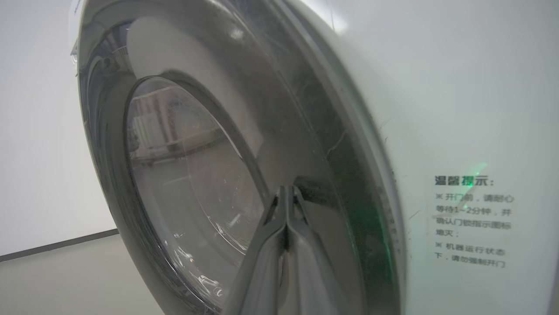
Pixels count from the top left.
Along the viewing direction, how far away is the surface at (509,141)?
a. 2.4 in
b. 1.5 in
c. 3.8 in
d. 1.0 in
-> c.
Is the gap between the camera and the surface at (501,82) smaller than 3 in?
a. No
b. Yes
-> a.
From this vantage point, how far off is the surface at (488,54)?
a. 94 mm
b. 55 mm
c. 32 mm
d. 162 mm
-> a.
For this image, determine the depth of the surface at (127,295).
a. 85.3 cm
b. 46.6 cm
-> a.
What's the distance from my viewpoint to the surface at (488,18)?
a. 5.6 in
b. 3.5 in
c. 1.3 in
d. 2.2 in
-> b.
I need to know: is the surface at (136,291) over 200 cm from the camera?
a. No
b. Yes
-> a.
